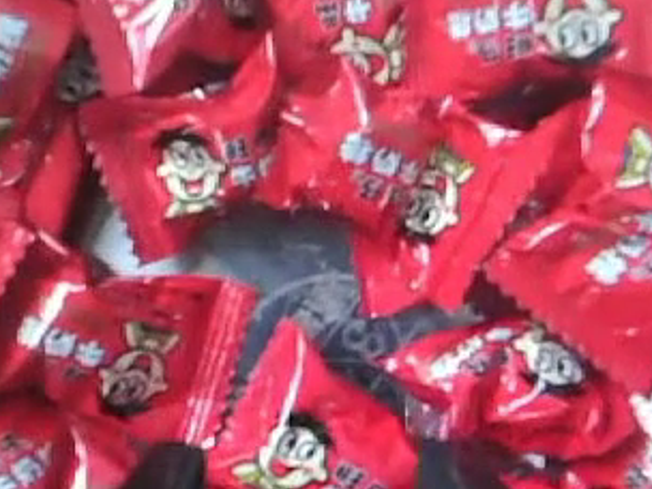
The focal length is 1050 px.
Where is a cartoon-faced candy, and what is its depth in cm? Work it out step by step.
Location: (580, 20)
Edges: (541, 17), (614, 7)
Apparent span = √((614 - 541)² + (17 - 7)²) = 74 px
Physical span ≈ 1.1 cm
Distance = focal length × physical span / apparent span = 1050 × 1.1 / 74 = 15.6 cm
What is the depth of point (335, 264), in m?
0.173
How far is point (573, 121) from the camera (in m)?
0.158
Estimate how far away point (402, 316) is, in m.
0.170
